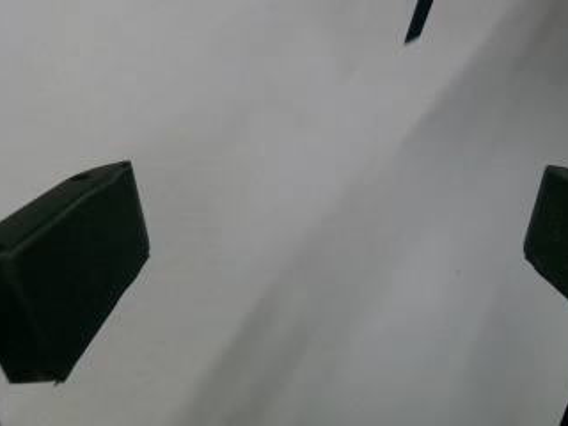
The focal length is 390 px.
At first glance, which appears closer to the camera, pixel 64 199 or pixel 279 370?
pixel 64 199

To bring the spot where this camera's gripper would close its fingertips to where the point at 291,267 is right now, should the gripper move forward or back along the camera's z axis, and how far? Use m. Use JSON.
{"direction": "forward", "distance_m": 0.059}

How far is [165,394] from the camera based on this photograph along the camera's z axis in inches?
5.81

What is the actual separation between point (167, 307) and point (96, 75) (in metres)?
0.14

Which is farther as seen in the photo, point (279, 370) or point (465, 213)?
point (465, 213)

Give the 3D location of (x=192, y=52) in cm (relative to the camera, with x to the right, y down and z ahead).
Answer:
(-5.0, -8.9, 21.8)

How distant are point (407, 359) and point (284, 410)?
0.05 m

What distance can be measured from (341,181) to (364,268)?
43 mm

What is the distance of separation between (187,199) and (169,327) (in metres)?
0.06

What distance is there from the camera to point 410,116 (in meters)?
0.20

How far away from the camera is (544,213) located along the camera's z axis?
3.07 inches

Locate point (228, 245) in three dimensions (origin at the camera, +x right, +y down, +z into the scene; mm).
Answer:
(-24, 14, 171)

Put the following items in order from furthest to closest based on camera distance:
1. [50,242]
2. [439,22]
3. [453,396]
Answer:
1. [439,22]
2. [453,396]
3. [50,242]

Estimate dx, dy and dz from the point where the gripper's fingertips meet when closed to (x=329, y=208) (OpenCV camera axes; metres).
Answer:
(0.008, 0.003, 0.069)

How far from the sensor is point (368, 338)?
6.00 inches

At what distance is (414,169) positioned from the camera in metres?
0.18

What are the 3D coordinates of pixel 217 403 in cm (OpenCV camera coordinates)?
(-2.4, 7.1, 14.5)

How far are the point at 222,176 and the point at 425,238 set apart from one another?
98mm

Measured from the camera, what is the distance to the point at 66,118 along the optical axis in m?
0.20

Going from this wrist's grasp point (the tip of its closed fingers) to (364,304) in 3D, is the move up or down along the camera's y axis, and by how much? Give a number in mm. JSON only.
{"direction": "down", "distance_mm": 43}

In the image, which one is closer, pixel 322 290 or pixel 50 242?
pixel 50 242

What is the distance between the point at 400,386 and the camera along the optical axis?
0.474ft

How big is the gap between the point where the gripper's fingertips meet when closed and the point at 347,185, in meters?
0.08

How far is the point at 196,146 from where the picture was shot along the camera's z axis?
19.3 cm

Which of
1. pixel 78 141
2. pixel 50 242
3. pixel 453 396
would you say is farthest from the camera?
pixel 78 141

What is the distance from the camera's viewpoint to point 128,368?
0.15 meters

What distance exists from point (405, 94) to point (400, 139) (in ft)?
0.10
